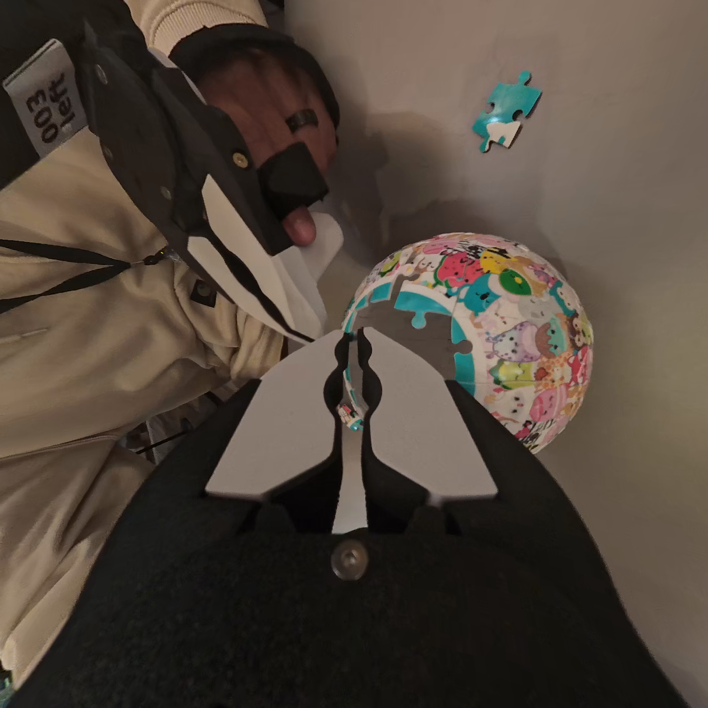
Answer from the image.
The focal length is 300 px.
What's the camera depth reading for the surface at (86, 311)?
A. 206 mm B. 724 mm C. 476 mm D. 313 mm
D. 313 mm
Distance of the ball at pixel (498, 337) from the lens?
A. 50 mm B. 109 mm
B. 109 mm
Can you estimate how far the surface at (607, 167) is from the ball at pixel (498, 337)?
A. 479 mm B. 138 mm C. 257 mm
B. 138 mm
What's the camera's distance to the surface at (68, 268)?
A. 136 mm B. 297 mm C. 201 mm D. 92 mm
B. 297 mm
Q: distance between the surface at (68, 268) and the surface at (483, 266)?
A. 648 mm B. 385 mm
B. 385 mm
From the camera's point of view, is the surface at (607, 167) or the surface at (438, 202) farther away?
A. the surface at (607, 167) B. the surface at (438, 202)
B. the surface at (438, 202)
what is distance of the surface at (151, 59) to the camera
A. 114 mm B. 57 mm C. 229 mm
A. 114 mm
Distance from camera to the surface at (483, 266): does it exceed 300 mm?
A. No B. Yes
A. No
